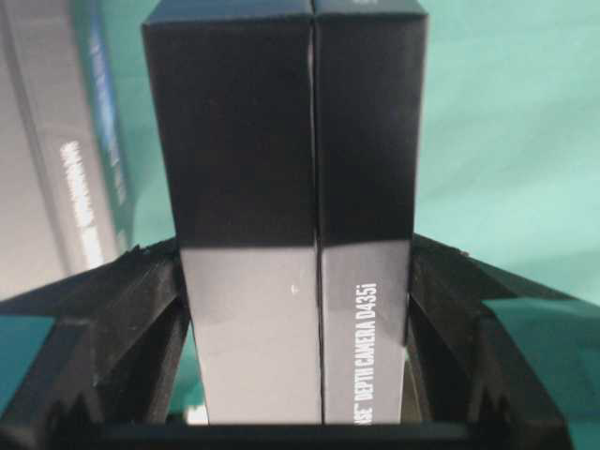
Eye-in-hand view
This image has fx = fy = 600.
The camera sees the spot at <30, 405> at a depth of 8.1 cm.
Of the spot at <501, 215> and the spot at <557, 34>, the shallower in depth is the spot at <557, 34>.
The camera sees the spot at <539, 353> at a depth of 8.9 cm.
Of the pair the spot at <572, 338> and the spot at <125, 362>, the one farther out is the spot at <125, 362>.
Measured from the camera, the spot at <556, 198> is 41.0 cm away.
